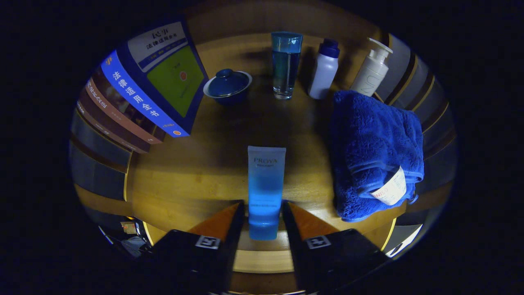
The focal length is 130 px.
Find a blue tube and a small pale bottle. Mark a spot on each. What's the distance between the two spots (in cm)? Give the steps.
Blue tube: at (265, 184), depth ~ 12.7 cm
Small pale bottle: at (324, 69), depth ~ 13.5 cm
Offset across the image ~ 18.4 cm
Depth offset = 13.5 - 12.7 = 0.8 cm
Straight-line distance = sqrt(offset across the image**2 + depth offset**2) = sqrt(18.4**2 + 0.8**2) = 18.4 cm
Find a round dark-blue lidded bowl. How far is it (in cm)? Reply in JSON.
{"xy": [227, 85], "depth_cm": 16.9}
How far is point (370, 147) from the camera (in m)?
0.095
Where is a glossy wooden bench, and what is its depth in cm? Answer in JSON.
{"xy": [204, 172], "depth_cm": 17.0}
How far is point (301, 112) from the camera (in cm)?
19.8
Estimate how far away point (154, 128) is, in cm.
16.9
